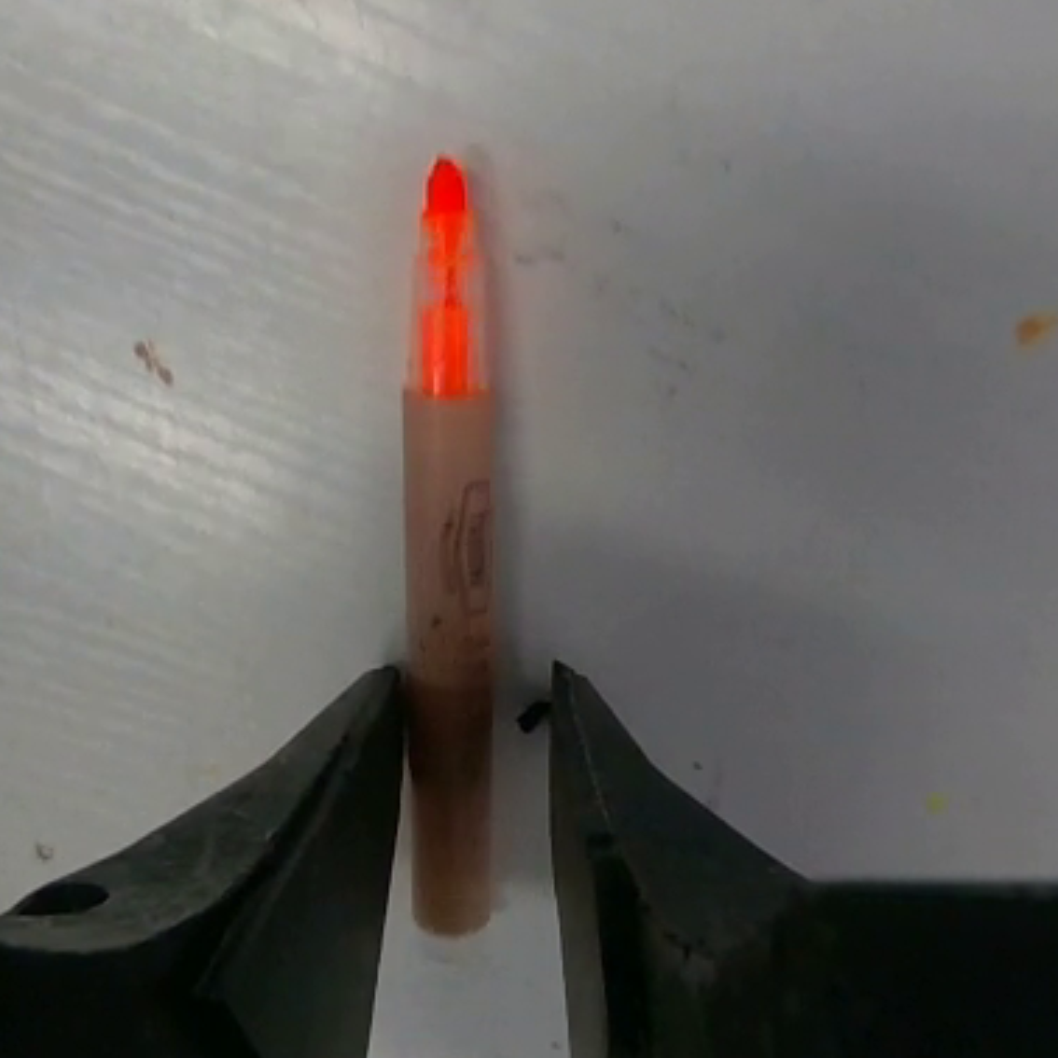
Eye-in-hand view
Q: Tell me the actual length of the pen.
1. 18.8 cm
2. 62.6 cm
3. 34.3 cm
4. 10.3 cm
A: 4.
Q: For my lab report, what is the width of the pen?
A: 1.0 cm
